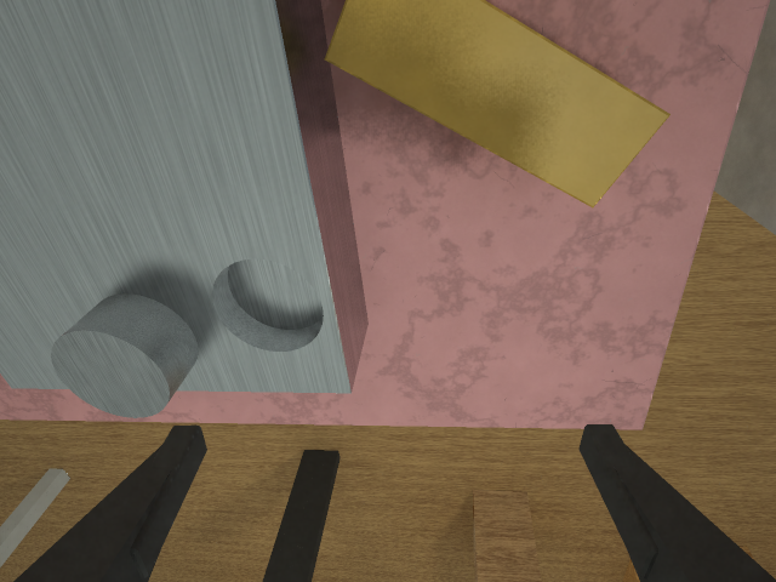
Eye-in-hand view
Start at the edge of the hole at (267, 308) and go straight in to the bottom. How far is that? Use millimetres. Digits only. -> 17
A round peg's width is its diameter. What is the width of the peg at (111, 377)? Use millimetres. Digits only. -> 52
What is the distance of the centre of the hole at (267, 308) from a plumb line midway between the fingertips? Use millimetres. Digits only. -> 71
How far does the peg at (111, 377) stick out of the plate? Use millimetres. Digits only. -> 27
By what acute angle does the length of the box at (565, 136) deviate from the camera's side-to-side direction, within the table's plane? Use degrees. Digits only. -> 26
